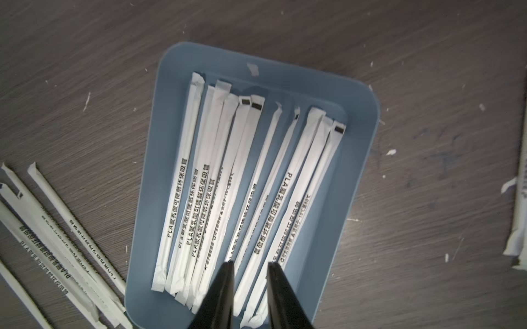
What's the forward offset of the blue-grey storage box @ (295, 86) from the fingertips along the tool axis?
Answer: 12 centimeters
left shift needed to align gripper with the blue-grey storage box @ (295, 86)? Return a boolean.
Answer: false
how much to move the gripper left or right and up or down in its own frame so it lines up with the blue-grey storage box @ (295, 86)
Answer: right 3 centimeters, up 7 centimeters
